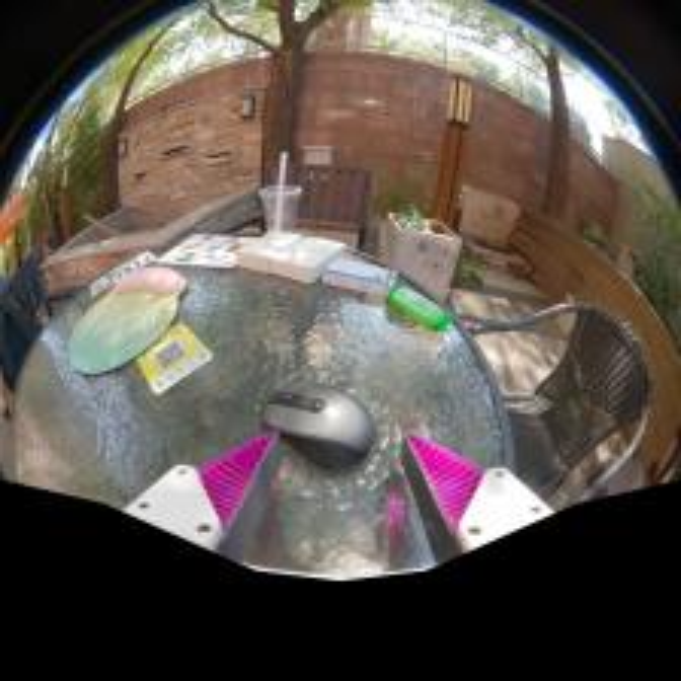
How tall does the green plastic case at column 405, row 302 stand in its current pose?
20 mm.
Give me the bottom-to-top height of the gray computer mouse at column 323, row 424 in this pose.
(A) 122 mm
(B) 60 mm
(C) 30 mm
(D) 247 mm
C
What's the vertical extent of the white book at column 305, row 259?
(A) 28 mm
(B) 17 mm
A
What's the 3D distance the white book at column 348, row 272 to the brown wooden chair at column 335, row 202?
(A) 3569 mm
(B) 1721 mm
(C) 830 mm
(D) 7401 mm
C
